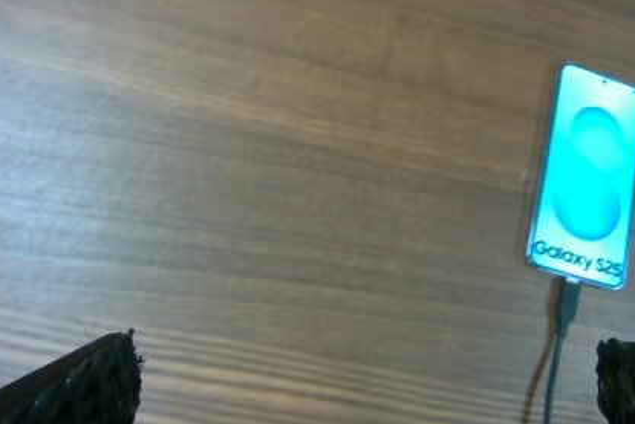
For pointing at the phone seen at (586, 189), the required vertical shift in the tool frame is down.
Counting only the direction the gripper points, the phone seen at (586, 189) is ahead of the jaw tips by 226 mm.
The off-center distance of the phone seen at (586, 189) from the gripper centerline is 139 mm right.
